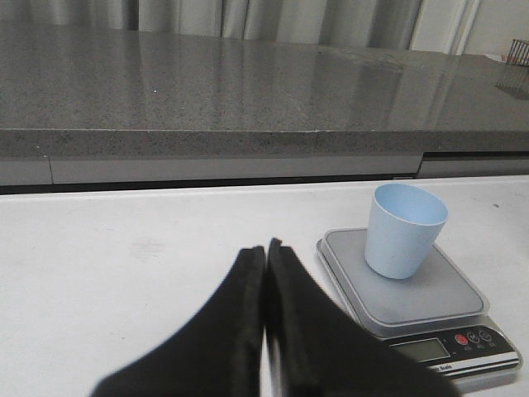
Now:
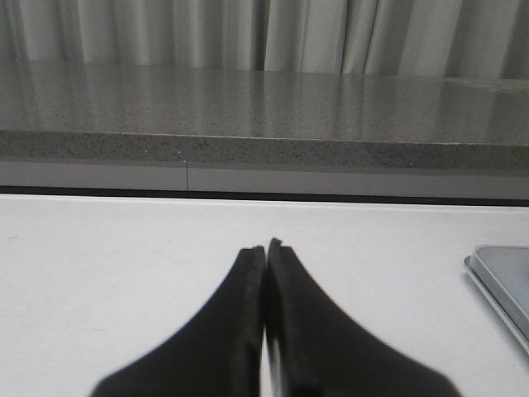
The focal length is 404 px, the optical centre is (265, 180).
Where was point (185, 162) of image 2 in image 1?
[46, 156]
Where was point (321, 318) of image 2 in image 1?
on the gripper
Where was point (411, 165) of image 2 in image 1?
[278, 151]
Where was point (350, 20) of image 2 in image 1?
out of view
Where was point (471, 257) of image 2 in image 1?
[322, 242]
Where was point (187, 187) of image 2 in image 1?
[51, 180]
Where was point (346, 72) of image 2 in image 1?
[226, 36]
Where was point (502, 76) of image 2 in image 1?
[368, 44]
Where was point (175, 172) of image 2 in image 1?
[36, 166]
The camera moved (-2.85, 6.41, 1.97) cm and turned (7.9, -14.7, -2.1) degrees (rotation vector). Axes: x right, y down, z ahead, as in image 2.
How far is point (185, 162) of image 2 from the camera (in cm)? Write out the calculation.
In image 1: (46, 156)
Lens distortion: small
With the camera's turn undone = (46, 156) rotated by (-7.9, 14.7, 2.1) degrees = (166, 206)
Shift in y = 206 - 162 = 44 px
Pixels from centre = 206 - 180 = 26 px
Depth = (focal length * move down - pixels from centre * move ahead) / shift = (404 * 6.41 - 26 * 1.97) / 44 = (2589.64 - 51.22) / 44 = 2538.42 / 44 = 57.7 cm
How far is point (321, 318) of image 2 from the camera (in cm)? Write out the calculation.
In image 1: it moves with the camera, so can't triangulate
Estimated depth ~ 7.9 cm
